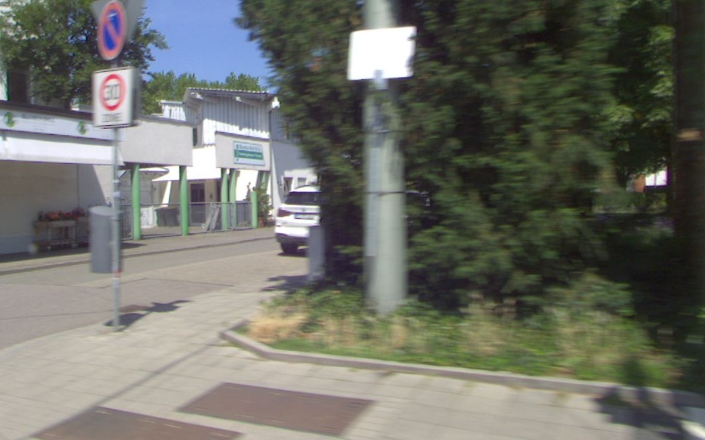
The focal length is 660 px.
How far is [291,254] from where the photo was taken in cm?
1664

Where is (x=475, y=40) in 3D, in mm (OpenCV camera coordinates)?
(1014, -1462, 5879)

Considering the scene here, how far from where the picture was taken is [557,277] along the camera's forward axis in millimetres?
6368

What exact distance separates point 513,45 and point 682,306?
2754mm

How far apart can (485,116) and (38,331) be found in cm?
534

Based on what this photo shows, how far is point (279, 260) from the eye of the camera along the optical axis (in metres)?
15.2

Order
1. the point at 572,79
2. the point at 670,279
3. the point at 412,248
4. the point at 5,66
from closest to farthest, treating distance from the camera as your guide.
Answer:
the point at 572,79, the point at 412,248, the point at 670,279, the point at 5,66

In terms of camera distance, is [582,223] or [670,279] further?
[670,279]

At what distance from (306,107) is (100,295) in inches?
199

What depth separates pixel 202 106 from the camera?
3537 cm

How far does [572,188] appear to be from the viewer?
5935 mm

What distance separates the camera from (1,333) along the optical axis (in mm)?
7042

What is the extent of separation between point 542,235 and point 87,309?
19.5ft

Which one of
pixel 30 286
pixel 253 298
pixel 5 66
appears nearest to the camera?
pixel 253 298

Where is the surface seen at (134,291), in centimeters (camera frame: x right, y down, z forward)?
(-353, 112, 1039)

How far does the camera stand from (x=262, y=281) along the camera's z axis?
36.0 feet

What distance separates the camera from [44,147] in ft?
49.3

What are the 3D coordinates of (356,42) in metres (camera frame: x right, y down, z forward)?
(0.02, -1.58, 6.26)

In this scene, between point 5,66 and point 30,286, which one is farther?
point 5,66

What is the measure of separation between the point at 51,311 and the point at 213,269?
16.3 ft

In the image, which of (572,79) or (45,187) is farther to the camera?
(45,187)

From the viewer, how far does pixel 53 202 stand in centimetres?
1803

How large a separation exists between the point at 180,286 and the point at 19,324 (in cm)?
352
